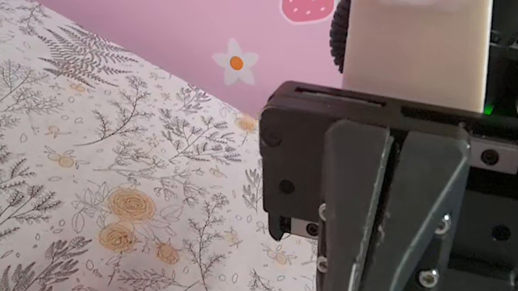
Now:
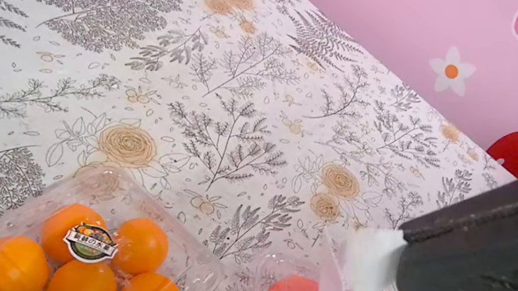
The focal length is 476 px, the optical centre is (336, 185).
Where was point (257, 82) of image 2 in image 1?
[8, 120]
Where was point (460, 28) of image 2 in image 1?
[234, 19]
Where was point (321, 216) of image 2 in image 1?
[114, 249]
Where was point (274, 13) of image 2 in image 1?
[17, 35]
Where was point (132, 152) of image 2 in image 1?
out of view
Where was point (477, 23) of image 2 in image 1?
[249, 12]
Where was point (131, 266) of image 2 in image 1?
out of view
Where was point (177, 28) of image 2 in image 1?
out of view
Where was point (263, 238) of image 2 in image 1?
out of view
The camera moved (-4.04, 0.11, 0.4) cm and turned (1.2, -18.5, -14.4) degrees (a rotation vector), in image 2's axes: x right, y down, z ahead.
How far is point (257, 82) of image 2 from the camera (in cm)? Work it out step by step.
Same point in image 1: (8, 120)
Lens distortion: small, but non-square pixels can throw off triangulation
Depth ~ 47.0 cm
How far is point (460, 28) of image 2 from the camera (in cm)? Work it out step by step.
Same point in image 1: (234, 19)
Lens distortion: small, but non-square pixels can throw off triangulation
Depth ~ 61.3 cm
